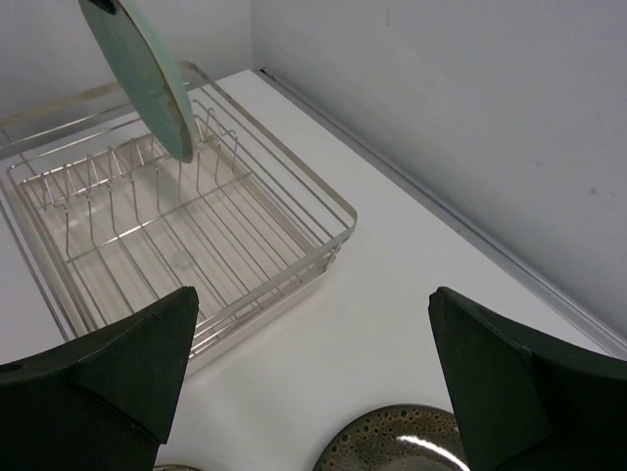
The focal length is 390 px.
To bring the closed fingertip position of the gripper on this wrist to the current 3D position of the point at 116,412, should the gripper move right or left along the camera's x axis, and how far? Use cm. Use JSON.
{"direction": "left", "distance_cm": 4.5}

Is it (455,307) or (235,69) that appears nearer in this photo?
(455,307)

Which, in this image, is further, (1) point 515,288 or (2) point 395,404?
(1) point 515,288

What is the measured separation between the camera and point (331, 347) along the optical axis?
18.84 inches

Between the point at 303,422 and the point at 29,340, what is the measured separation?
0.338 metres

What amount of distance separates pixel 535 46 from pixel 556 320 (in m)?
0.361

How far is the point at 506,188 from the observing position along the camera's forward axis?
58.8cm

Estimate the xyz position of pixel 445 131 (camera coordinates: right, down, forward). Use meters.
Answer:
(0.202, -0.176, 0.623)

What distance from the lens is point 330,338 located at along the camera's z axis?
0.486 metres

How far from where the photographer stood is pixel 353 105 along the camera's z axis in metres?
0.752

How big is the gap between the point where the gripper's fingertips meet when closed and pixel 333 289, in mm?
383

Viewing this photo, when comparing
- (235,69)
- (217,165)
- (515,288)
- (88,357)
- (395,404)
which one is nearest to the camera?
(88,357)

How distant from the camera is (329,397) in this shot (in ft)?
1.450

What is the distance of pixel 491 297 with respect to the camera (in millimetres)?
544

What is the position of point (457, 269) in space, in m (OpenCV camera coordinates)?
(0.201, 0.043, 0.567)

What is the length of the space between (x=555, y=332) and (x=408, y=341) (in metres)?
0.211

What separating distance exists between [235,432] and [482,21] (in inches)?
23.14

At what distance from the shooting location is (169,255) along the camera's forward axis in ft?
1.725

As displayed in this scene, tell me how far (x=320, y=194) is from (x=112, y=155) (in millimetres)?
344

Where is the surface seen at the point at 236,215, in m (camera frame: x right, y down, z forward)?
(-0.126, -0.037, 0.577)

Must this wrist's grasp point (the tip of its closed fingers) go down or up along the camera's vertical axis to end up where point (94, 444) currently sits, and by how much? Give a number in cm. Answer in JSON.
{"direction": "down", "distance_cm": 2.1}

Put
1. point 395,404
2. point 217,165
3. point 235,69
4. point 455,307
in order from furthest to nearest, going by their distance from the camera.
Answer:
point 235,69 > point 217,165 > point 395,404 > point 455,307

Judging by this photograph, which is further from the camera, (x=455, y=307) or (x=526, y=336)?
(x=455, y=307)

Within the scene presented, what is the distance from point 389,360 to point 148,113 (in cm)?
40.9

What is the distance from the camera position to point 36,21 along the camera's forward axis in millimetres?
624

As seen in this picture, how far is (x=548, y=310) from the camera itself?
53.9cm

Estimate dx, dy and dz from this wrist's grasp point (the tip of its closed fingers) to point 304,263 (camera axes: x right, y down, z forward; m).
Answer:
(-0.014, 0.002, 0.254)
